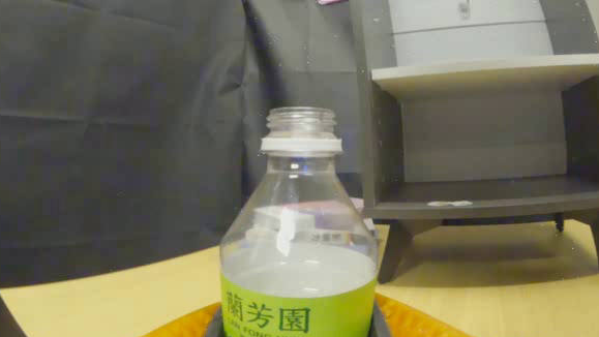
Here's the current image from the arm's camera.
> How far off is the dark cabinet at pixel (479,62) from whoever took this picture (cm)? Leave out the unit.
38.0
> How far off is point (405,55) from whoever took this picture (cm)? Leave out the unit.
70.2
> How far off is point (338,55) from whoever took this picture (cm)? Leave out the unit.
112.5
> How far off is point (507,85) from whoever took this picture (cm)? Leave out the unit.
49.2
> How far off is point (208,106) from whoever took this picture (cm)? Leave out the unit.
113.9
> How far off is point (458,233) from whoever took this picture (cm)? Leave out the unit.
73.6
